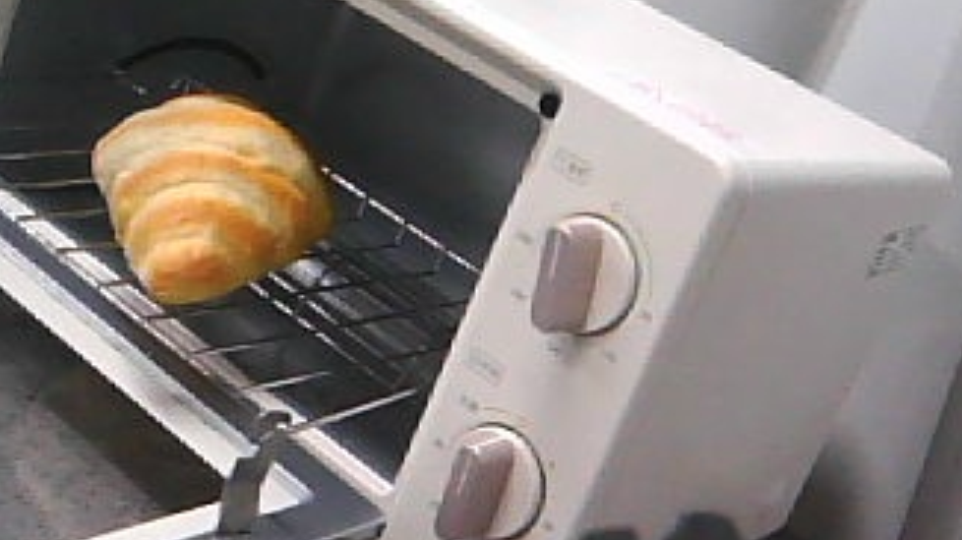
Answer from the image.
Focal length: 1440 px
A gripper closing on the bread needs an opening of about 2.8 inches.
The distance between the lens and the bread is 19.1 inches.
